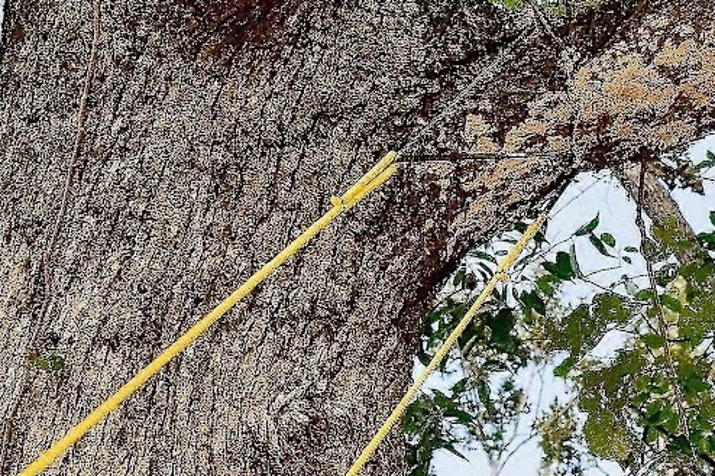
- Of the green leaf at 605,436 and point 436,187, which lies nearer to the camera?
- Point 436,187.
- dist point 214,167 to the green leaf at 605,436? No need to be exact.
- 1.1 m.
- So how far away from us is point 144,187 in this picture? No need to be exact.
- 2.3 m.
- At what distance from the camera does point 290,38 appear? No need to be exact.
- 2.4 m.
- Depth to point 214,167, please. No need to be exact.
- 2.3 m.
